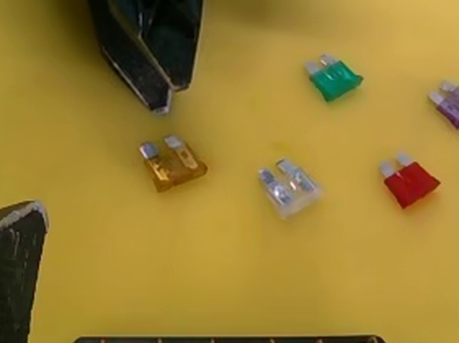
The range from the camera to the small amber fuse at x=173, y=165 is 0.21 meters.
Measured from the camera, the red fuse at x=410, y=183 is 0.23 meters away.
